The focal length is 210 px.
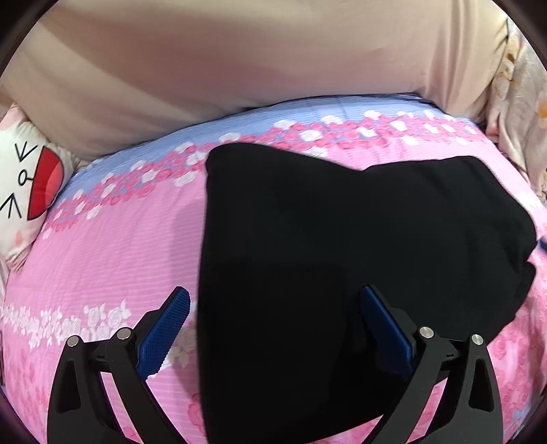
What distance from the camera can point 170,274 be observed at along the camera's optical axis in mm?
190

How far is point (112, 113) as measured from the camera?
30.1cm

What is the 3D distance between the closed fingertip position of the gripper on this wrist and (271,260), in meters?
0.016

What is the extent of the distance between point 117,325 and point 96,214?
23.1 centimetres

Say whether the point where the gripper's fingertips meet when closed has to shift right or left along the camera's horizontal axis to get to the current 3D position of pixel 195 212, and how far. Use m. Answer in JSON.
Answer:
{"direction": "left", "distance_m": 0.096}

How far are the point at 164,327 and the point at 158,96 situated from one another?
1.401ft

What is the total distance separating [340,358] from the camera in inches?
4.09

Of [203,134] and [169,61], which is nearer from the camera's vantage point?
[169,61]

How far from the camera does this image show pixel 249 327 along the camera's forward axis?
118 mm

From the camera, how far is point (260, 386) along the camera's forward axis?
0.322 ft

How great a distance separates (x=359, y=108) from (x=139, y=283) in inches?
19.68

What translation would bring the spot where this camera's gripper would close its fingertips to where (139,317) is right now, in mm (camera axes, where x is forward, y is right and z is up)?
(31, -131, -51)

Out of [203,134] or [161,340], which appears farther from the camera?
[203,134]

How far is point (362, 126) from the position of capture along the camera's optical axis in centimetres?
33.9

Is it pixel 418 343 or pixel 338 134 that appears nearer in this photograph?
pixel 418 343

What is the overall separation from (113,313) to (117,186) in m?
0.264

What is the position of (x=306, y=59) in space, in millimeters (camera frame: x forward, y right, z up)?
(279, 55, 296)

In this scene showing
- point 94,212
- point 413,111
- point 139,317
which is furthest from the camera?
point 413,111

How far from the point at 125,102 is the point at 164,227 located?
0.314 m

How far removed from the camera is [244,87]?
33.5 centimetres

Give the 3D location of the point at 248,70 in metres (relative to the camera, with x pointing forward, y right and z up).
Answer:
(0.293, -0.047, 0.278)

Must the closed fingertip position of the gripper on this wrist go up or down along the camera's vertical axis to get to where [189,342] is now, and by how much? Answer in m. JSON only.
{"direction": "down", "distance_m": 0.059}

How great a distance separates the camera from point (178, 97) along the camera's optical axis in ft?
1.074

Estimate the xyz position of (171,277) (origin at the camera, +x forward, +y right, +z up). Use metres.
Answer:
(0.188, -0.102, -0.048)

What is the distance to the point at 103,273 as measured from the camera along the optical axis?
0.643 ft

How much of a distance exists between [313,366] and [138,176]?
39.4cm

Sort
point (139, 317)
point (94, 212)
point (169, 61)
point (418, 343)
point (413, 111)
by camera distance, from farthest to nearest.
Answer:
point (413, 111) → point (94, 212) → point (169, 61) → point (139, 317) → point (418, 343)
